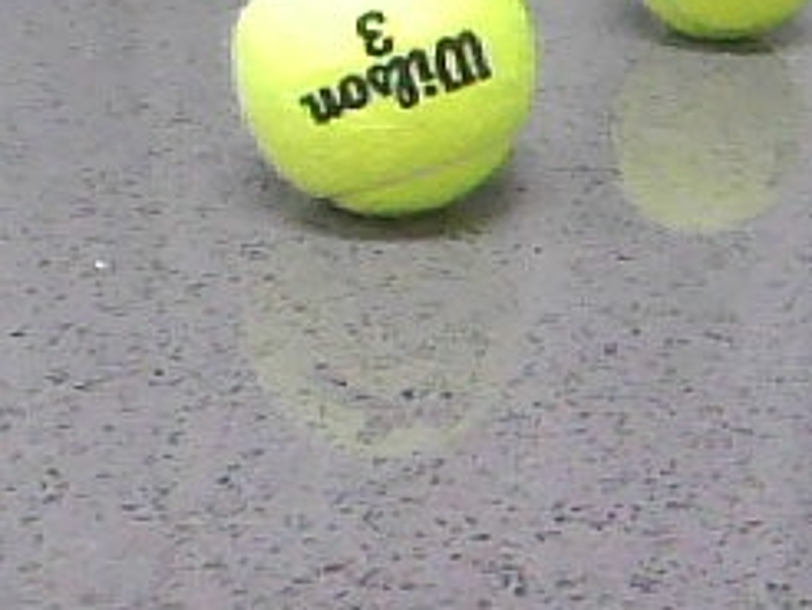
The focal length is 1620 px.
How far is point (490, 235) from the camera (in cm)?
37.2
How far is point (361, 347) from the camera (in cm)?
31.8
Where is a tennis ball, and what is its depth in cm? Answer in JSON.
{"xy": [381, 37], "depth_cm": 33.6}
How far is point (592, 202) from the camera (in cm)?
39.4
